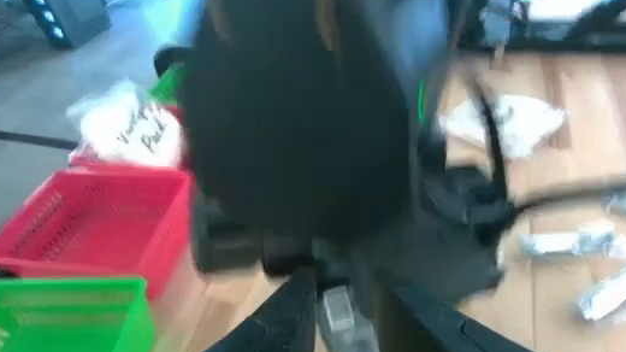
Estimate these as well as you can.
Q: what in-plane offset gets the end effector aligned with the crinkled white soft packet at 530,118 in the wrist cam view
A: Right: 22.0 cm, up: 0.9 cm
Q: what in-plane offset gets the end effector aligned with the green tray at 13,320 in the wrist cam view
A: Left: 25.9 cm, down: 13.6 cm
Q: What is the remaining forward travel for the fingers to reach the crinkled white soft packet at 530,118?
A: 32.8 cm
Q: tcp to the green tray at 13,320 along the approach axis, how far
A: 17.2 cm
